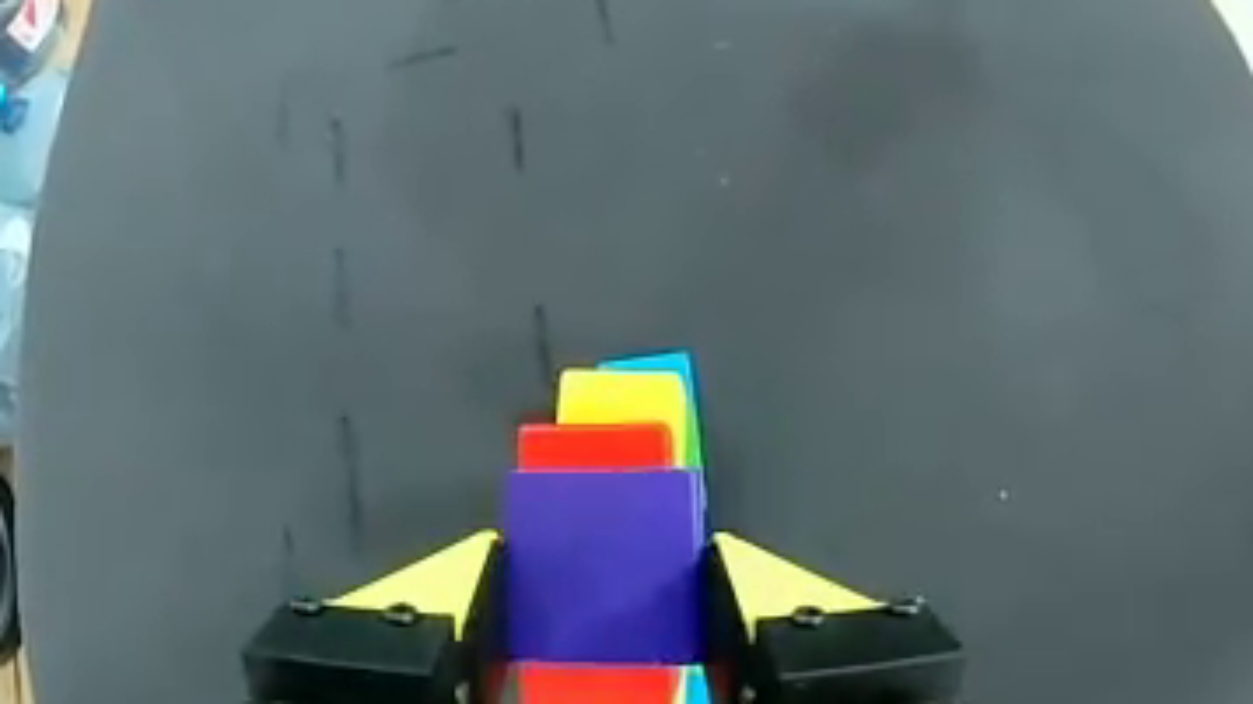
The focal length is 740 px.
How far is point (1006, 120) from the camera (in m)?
0.281
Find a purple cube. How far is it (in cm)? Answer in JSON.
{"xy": [603, 569], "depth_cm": 10.9}
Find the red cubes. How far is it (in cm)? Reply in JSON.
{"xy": [593, 446], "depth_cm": 14.9}
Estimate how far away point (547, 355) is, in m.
0.276
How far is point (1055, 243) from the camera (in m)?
0.260
